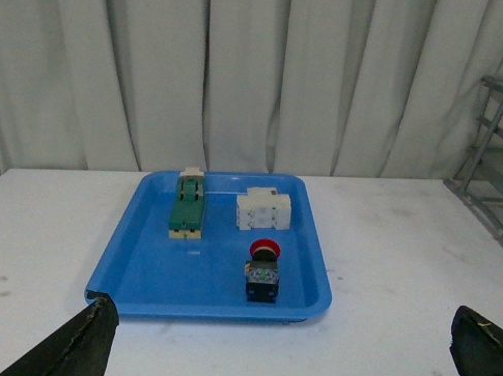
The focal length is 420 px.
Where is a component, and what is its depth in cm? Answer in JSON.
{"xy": [263, 208], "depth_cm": 58.2}
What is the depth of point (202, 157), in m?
0.733
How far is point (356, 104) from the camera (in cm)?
66.2
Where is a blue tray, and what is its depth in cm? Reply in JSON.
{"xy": [155, 276], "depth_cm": 50.9}
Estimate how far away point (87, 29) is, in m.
0.606
